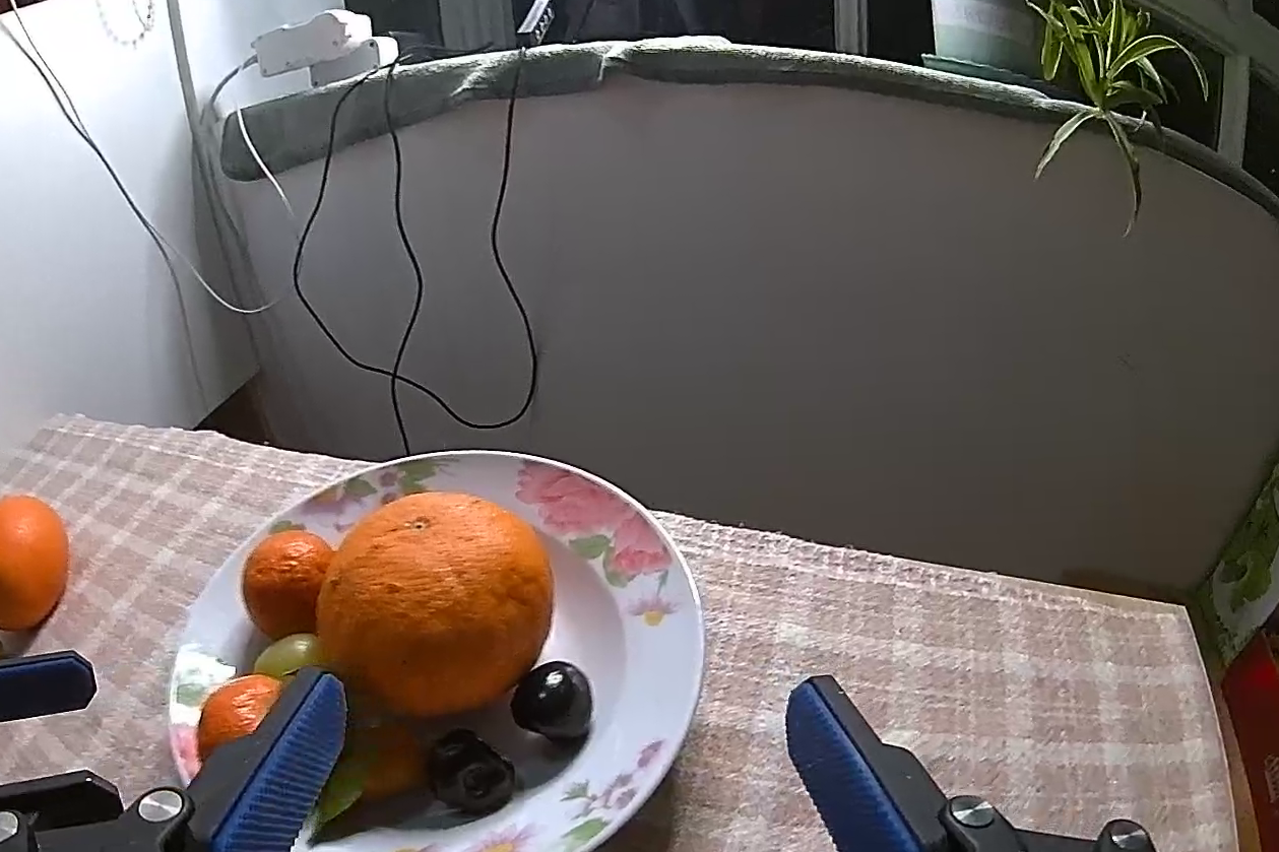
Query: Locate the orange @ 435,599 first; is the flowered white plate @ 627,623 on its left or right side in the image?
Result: right
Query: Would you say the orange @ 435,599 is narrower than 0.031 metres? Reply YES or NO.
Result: NO
